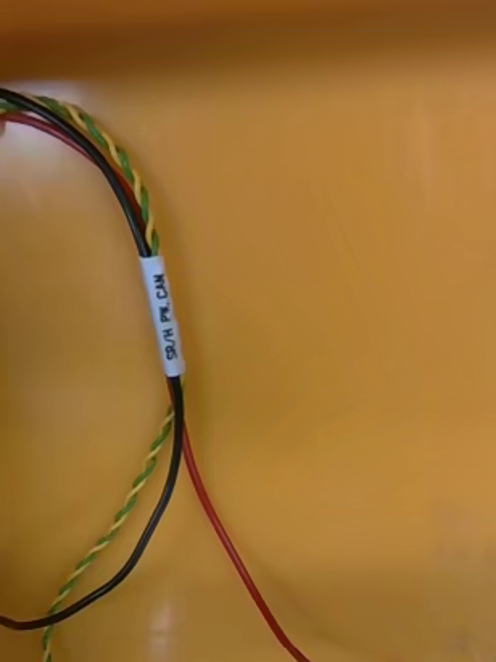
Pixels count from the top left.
I'm checking: point column 316, row 211 further than 7 centimetres from the camera?
yes

Does the camera see point column 490, row 263 from a shorter distance than point column 45, row 426?
yes

how far is point column 490, row 263 from point column 50, row 358 in real life
Report lengths in centimeters.
9.3 centimetres

Compared with point column 50, row 358, is point column 474, row 55 closer to the camera?
yes

What's the distance to point column 86, row 358 from the camera position? Report lengths in centimeters.
13.9 centimetres

Estimate how far from the lens point column 310, row 277 is. Report lengths in centimeters.
12.8 centimetres

